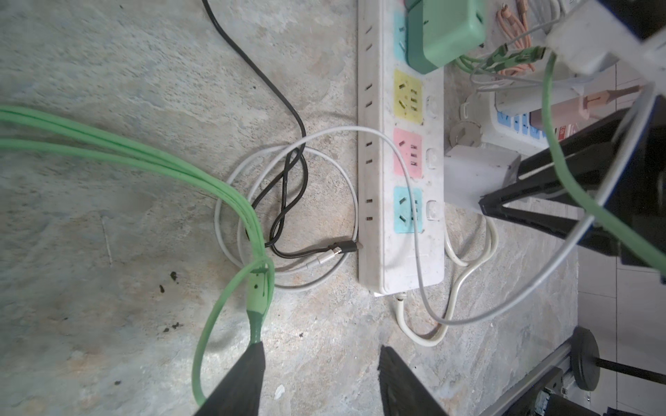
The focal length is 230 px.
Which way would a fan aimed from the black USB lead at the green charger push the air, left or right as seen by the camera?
right

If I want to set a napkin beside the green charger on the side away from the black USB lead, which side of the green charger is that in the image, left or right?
right

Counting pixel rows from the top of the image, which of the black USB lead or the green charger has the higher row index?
the black USB lead

